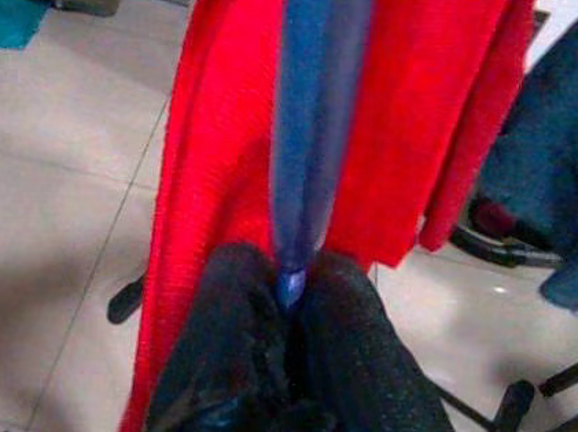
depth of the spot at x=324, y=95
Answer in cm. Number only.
6.4
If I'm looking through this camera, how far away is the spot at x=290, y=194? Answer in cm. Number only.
7.0
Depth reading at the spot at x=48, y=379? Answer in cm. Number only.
81.5
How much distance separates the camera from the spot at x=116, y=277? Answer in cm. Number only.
95.0
